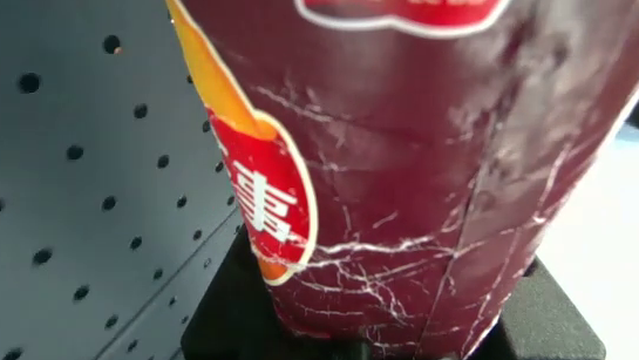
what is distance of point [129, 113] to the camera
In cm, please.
12.9 centimetres.

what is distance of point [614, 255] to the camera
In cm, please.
26.0 centimetres.

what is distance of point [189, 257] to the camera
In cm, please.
18.8 centimetres.

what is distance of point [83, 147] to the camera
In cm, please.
12.0 centimetres.

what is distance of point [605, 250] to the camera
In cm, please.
26.3 centimetres.

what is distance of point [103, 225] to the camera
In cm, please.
13.8 centimetres.

